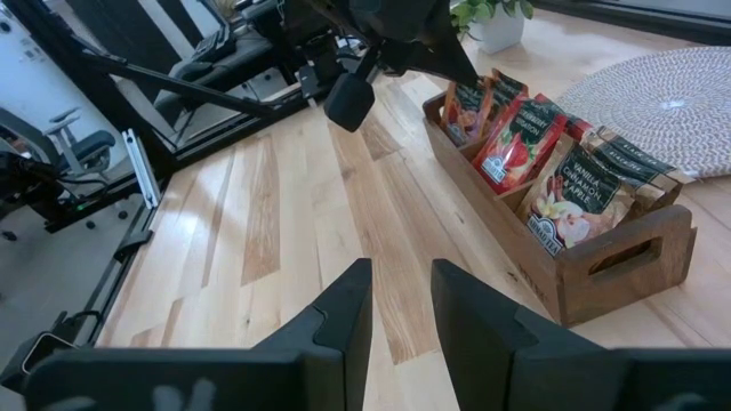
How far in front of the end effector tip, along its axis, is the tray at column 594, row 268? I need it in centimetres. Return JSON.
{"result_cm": 8.5}
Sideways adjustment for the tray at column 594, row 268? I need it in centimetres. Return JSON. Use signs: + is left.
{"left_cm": -11.6}
